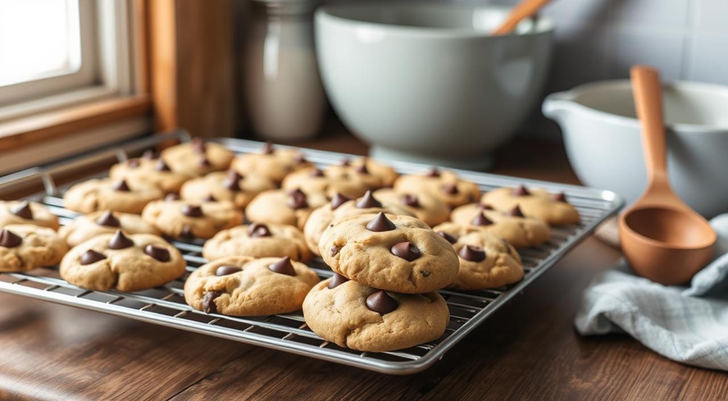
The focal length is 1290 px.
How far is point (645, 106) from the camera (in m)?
1.043
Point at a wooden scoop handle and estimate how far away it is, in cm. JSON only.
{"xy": [652, 123], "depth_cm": 102.6}
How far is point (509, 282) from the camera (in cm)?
87.0
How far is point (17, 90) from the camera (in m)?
1.122
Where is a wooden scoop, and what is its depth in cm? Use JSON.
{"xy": [659, 208], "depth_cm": 97.8}
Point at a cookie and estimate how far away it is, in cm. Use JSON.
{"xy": [373, 315], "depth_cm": 78.8}
